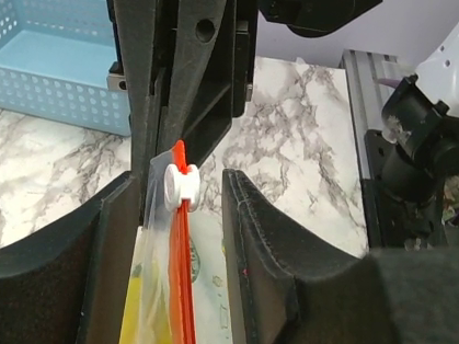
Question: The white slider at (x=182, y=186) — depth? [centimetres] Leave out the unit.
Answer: 14.4

